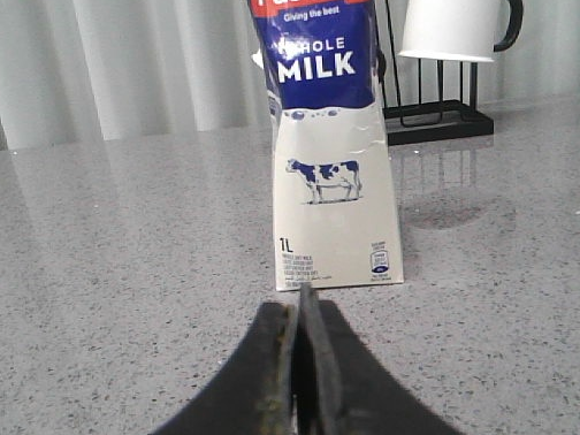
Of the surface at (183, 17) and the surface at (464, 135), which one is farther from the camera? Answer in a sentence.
The more distant is the surface at (183, 17).

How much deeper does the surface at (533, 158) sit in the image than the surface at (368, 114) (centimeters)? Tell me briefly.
Close to 23.4cm.

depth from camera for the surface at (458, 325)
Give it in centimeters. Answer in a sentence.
I'd estimate 28.3cm.

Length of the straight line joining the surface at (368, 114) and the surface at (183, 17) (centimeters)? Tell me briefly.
About 52.3cm apart.

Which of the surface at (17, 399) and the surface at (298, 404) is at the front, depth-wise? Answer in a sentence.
The closer one is the surface at (298, 404).

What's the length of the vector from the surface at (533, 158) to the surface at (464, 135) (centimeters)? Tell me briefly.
About 10.2cm apart.

